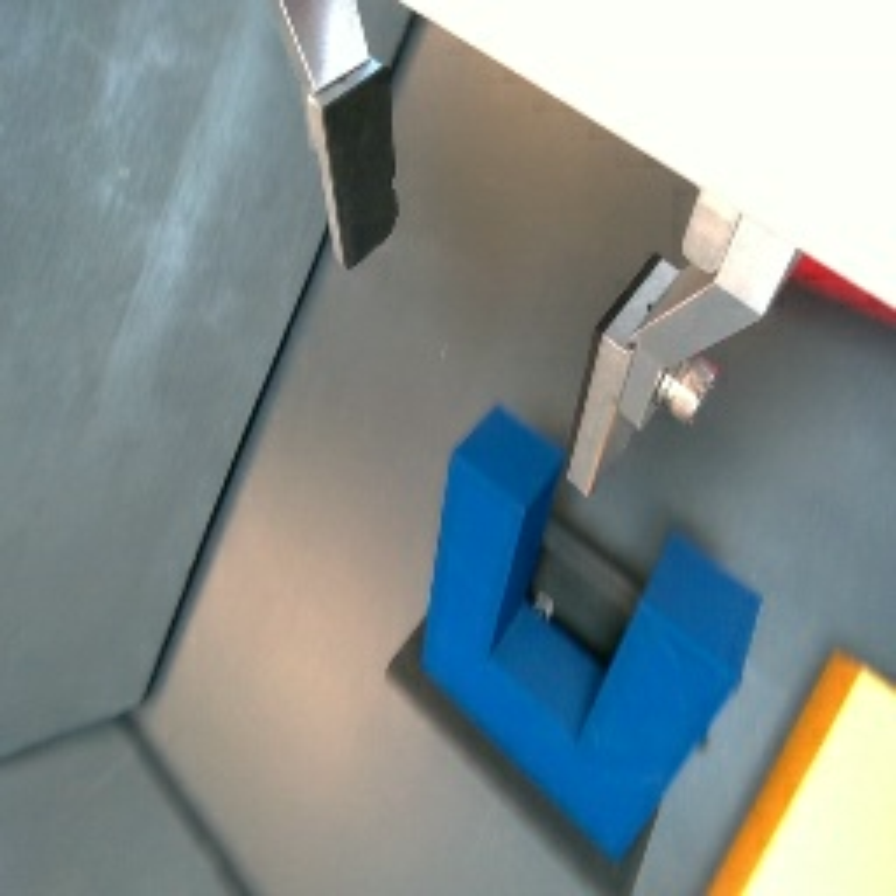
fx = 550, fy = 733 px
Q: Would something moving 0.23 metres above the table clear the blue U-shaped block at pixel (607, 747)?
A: Yes.
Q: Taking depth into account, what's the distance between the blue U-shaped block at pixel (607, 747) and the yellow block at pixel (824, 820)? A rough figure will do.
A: ~0.07 metres.
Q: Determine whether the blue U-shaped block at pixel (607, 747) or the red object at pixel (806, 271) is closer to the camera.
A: The blue U-shaped block.
